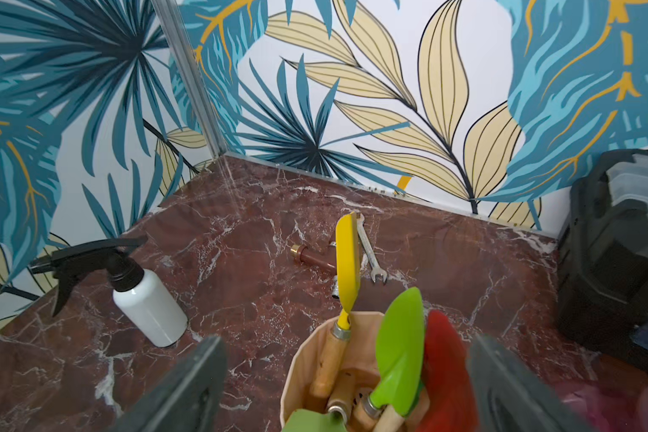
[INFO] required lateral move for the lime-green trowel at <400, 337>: right
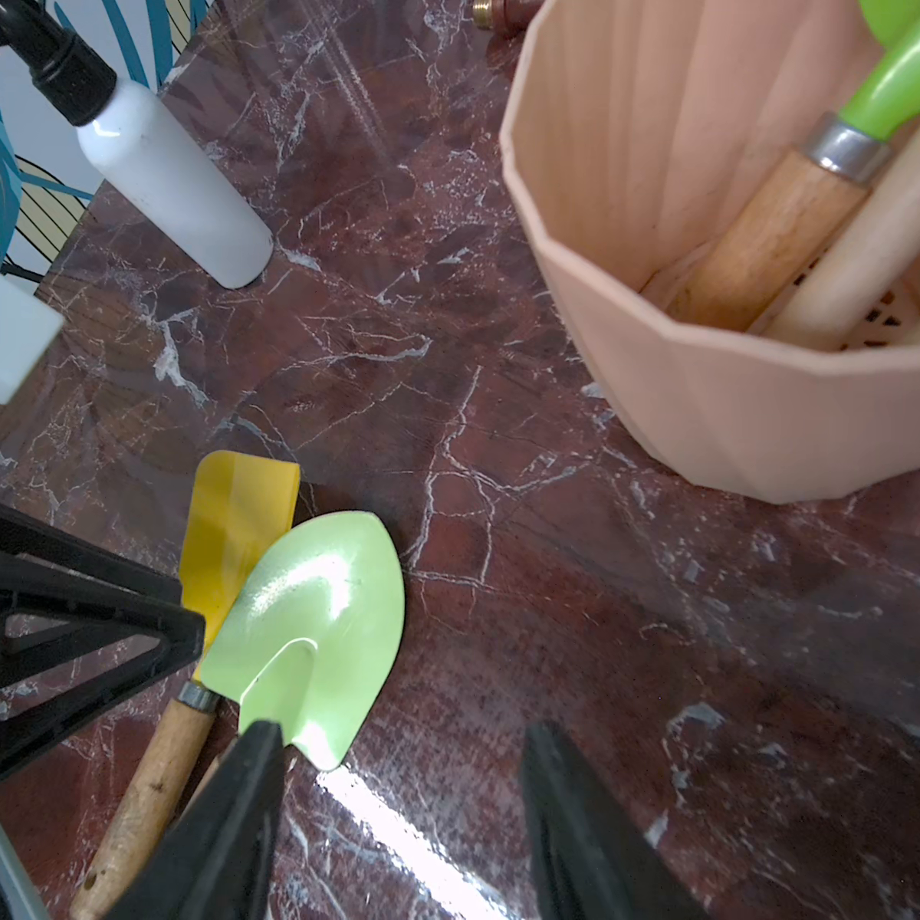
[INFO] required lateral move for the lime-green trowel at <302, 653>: left
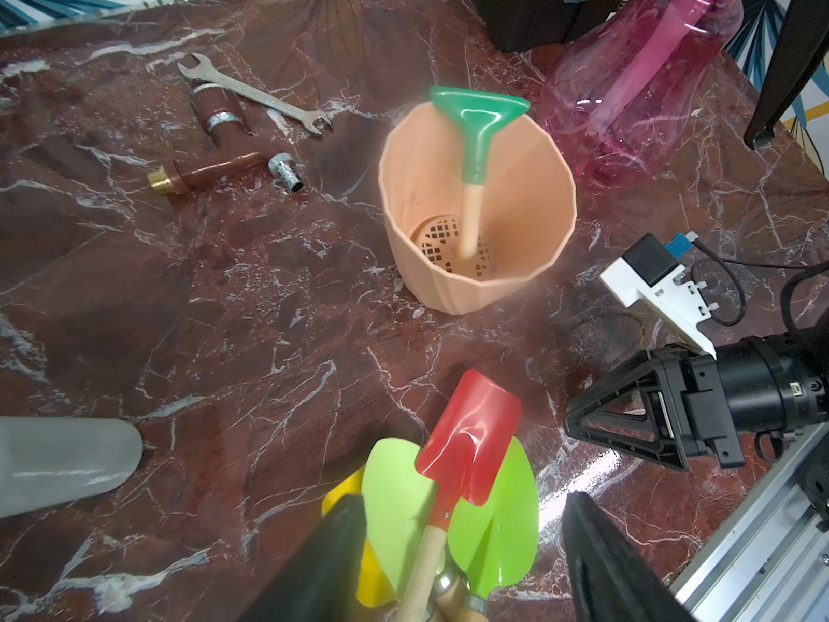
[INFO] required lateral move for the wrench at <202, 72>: left
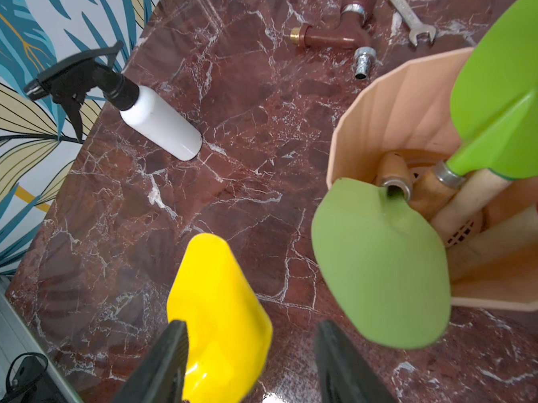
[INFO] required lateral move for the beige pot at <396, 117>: right
